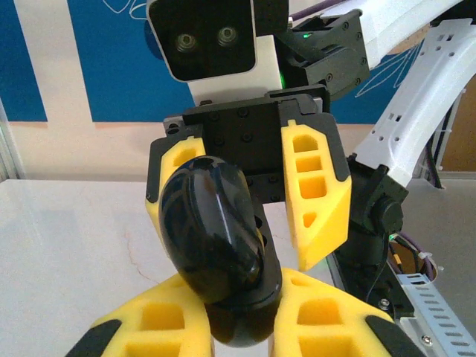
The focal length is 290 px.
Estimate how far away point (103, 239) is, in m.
0.480
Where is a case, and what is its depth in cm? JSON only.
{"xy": [216, 245], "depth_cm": 6.1}
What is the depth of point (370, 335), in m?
0.058
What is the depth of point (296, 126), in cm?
13.9
